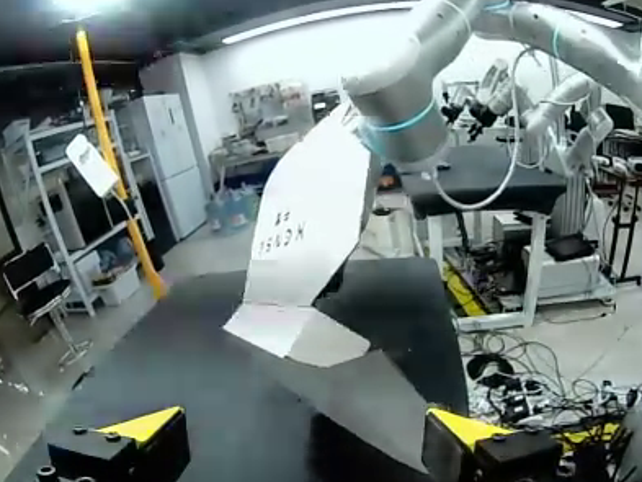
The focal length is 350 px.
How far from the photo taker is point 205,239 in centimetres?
411.9

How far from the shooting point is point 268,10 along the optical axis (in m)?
4.123

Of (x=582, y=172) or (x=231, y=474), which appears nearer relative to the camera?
(x=231, y=474)

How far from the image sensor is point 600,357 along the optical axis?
1.188m

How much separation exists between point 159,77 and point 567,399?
18.900ft

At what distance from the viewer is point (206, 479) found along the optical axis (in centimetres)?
31.6

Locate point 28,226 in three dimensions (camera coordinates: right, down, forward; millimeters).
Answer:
(-2811, -268, 2466)

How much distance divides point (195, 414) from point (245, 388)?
8.6cm

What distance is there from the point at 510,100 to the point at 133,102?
4165mm

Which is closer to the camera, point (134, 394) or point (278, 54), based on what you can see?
point (134, 394)

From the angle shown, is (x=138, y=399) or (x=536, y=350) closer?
(x=138, y=399)

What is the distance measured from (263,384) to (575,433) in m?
1.180

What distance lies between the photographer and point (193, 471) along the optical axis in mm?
329

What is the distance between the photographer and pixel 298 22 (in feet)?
13.952

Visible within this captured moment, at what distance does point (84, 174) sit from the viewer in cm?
99.0

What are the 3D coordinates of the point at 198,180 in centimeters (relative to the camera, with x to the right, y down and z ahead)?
(-173.4, -90.4, 469.5)

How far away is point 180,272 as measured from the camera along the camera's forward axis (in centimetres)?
325.4
